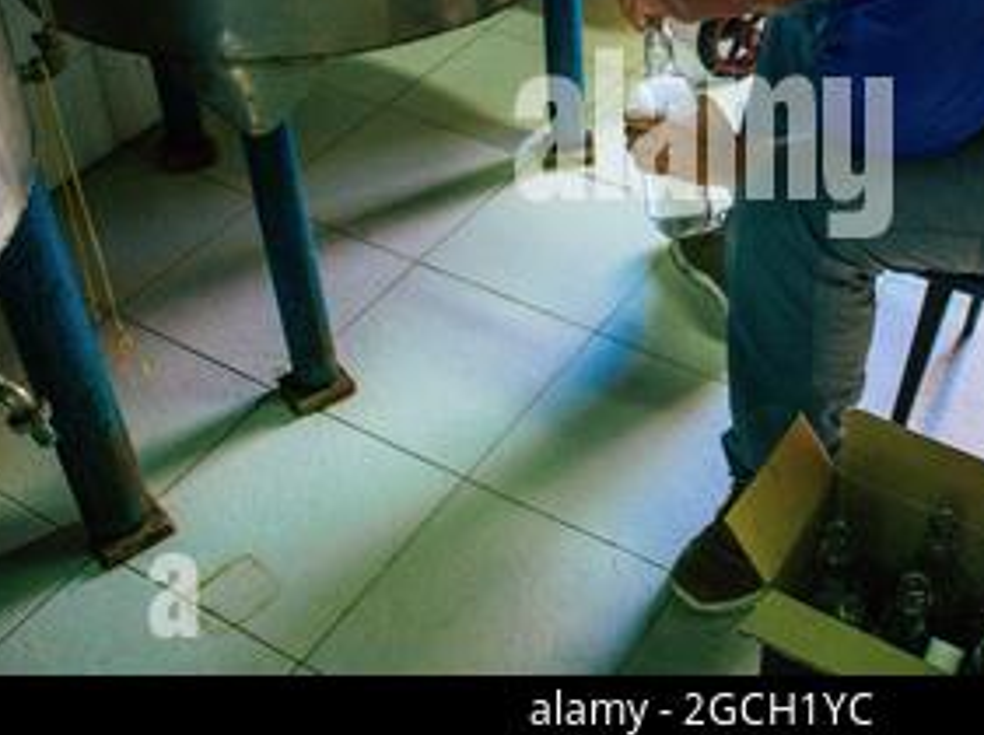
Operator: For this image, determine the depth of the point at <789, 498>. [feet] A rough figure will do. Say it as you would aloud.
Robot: Seven feet.
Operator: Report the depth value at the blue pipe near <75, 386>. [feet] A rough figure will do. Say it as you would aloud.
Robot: Eight feet.
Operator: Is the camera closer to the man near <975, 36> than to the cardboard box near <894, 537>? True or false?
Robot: True.
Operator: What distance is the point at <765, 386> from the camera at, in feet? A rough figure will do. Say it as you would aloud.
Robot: Eight feet.
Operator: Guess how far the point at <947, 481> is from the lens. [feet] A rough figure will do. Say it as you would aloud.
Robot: Seven feet.
